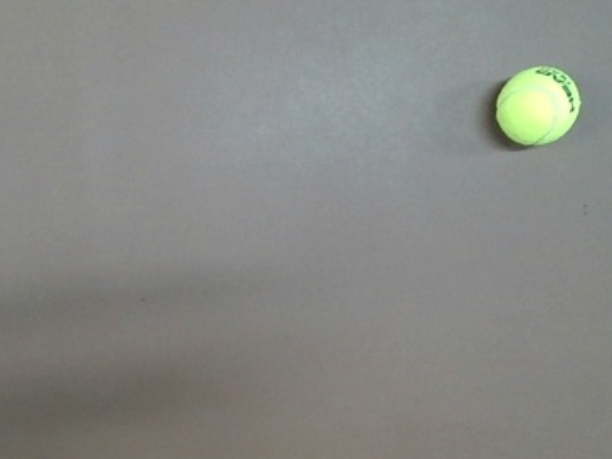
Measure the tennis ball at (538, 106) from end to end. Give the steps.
Real size ≈ 6.3 cm
Edges: (526, 71), (550, 141)
Size in pixels = sqrt((550 - 526)^2 + (141 - 71)^2) = 74 px
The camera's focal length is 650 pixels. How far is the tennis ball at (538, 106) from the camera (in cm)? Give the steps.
Depth = focal length * real size / size in pixels = 650 * 6.3 / 74 = 55.3 cm
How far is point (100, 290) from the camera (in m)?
0.645
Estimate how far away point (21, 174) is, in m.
0.626
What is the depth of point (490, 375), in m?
0.647
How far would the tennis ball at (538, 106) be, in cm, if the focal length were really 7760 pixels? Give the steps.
Depth = focal length * real size / size in pixels = 7760 * 6.3 / 74 = 660.6 cm
